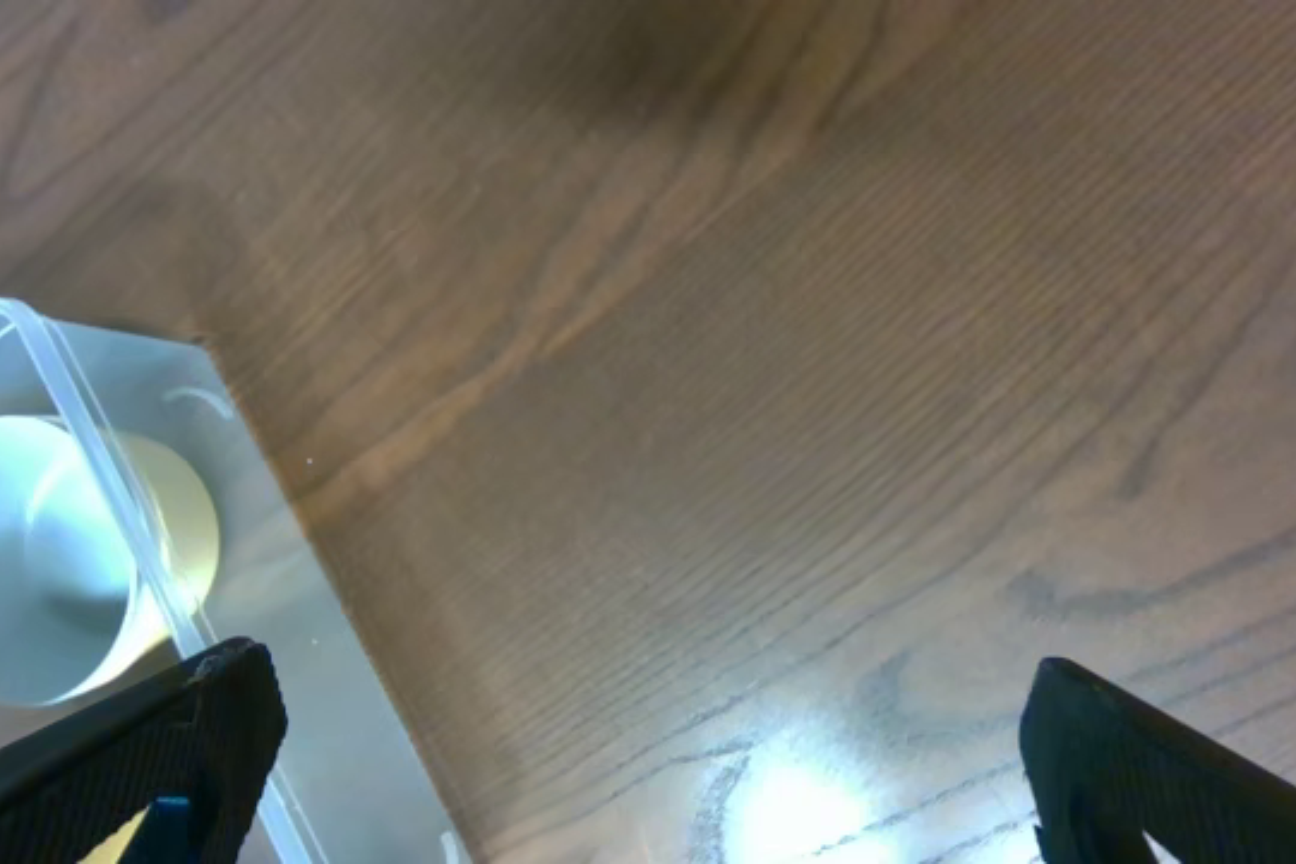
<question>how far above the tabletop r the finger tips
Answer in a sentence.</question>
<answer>The drop is 0.224 m.</answer>
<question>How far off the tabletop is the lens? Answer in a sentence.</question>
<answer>The camera is at 0.315 m.</answer>
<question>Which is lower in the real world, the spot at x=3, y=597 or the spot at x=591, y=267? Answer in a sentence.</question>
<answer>It's the spot at x=591, y=267.</answer>
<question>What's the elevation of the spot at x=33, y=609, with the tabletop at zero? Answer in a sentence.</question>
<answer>It's 0.035 m up.</answer>
